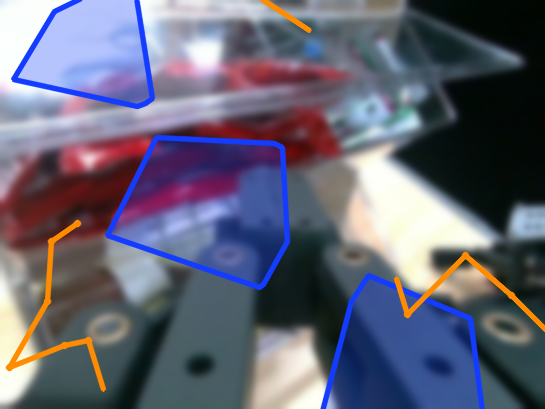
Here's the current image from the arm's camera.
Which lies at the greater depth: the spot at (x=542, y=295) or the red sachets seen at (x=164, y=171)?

It's the spot at (x=542, y=295).

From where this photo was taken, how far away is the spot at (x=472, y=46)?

Somewhere near 9.1 inches.

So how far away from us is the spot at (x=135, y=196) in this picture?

Roughly 4.4 inches.

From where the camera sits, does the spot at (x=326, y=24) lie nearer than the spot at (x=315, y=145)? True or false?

False

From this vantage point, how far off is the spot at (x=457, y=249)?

17.0 inches, roughly.

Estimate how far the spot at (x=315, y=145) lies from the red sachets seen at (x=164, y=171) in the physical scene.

Straight line: 2.9 inches.

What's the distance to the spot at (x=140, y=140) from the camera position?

Roughly 4.2 inches from the viewpoint.

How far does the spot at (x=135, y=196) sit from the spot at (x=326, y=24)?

That's roughly 7.0 inches.

